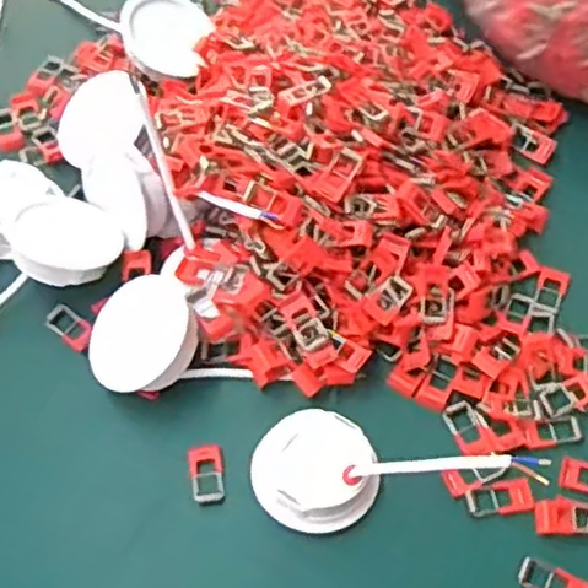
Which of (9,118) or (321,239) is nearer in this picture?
(321,239)

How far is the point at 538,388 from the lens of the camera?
48.6 centimetres

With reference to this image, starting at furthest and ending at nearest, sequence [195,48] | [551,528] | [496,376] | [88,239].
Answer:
[195,48] > [88,239] > [496,376] > [551,528]

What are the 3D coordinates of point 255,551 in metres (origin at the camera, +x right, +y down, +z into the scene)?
(-0.022, 0.148, 0.452)

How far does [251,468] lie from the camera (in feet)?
1.510

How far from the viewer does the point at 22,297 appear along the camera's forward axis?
0.528m

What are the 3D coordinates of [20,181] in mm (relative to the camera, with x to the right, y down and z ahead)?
(-190, -77, 573)

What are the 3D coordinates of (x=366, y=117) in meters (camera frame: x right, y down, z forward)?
(0.047, -0.114, 0.538)

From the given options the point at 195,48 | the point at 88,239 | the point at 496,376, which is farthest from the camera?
the point at 195,48

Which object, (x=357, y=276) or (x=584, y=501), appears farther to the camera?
(x=357, y=276)

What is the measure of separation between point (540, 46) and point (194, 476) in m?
0.373

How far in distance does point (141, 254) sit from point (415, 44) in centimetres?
25.3

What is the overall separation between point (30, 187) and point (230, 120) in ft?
0.482

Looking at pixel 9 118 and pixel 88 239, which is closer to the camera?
pixel 88 239

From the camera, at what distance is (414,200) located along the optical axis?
517mm

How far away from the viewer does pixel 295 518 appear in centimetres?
43.8

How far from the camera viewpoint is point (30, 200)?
55.0 centimetres

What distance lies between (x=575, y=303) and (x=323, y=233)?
0.554 meters

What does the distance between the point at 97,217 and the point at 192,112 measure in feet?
0.317

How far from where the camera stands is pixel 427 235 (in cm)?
51.6

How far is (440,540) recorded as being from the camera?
449mm

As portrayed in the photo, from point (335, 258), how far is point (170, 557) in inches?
7.98

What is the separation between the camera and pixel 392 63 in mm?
595
